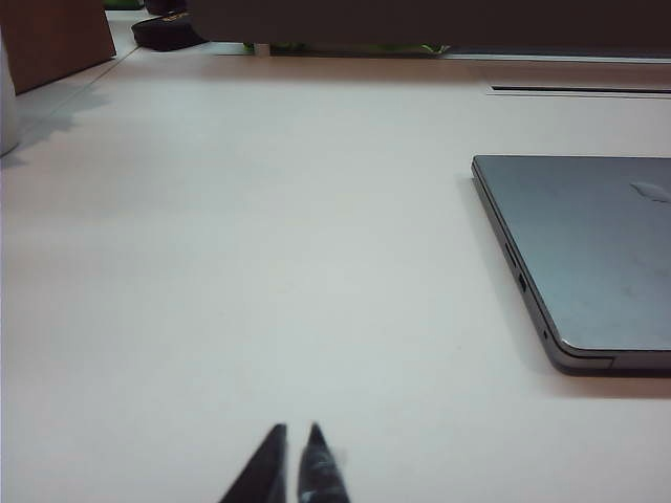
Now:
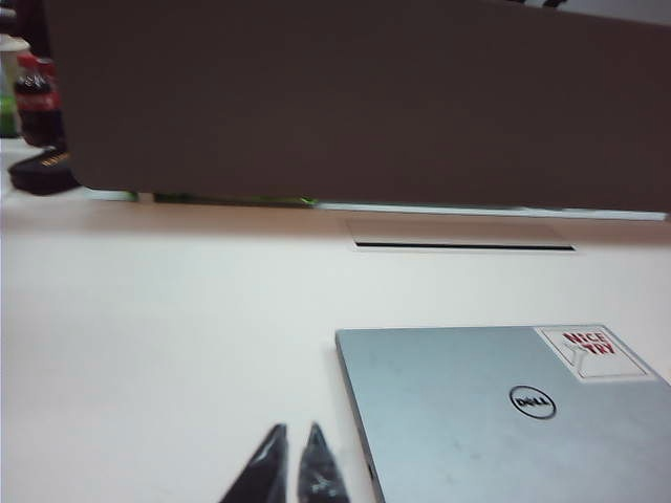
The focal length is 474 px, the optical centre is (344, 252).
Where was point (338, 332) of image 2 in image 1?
[476, 157]
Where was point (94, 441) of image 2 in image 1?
[220, 240]
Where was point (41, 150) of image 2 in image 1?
[162, 15]
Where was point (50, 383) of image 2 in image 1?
[177, 193]
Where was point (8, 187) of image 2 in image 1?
[133, 45]
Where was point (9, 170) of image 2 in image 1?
[133, 27]
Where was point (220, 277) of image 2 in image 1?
[340, 116]
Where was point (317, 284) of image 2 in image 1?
[447, 123]
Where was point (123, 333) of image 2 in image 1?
[244, 158]
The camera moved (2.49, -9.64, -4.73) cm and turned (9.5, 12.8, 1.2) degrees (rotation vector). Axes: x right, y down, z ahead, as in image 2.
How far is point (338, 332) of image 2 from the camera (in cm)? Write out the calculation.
Match in image 1: (476, 157)
Lens distortion: small
Corrected for the turn = (476, 157) rotated by (-9.5, -12.8, -1.2) degrees = (364, 238)
Shift in y = 238 - 332 = -94 px
Pixels from centre = 238 - 252 = -14 px
Depth = (focal length × move down - pixels from centre × move ahead) / shift = (474 × (-9.64) - (-14) × (-4.73)) / (-94) = (-4569.36 - 66.22) / (-94) = -4635.58 / (-94) = 49.3 cm
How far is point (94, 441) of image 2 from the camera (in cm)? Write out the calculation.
Match in image 1: (220, 240)
Lens distortion: small
Corrected for the turn = (220, 240) rotated by (-9.5, -12.8, -1.2) degrees = (96, 326)
Shift in y = 326 - 441 = -115 px
Pixels from centre = 326 - 252 = 74 px
Depth = (focal length × move down - pixels from centre × move ahead) / shift = (474 × (-9.64) - 74 × (-4.73)) / (-115) = (-4569.36 - (-350.02)) / (-115) = -4219.34 / (-115) = 36.7 cm
